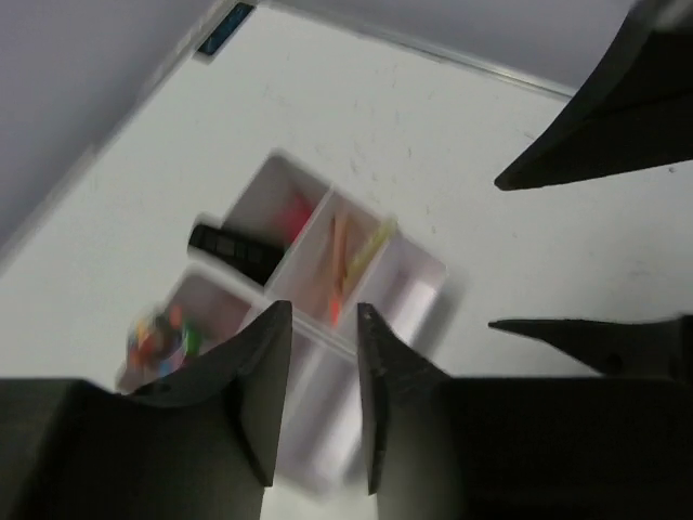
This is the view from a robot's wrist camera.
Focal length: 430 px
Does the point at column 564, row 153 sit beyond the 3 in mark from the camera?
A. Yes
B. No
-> A.
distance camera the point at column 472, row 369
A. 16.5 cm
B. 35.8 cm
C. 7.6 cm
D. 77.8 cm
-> B.
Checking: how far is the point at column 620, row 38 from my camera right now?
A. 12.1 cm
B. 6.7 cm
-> A.
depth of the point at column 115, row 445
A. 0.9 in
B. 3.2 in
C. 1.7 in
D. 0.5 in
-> C.
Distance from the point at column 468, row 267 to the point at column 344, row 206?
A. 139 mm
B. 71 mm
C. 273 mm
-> A.
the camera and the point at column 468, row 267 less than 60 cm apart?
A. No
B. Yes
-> B.
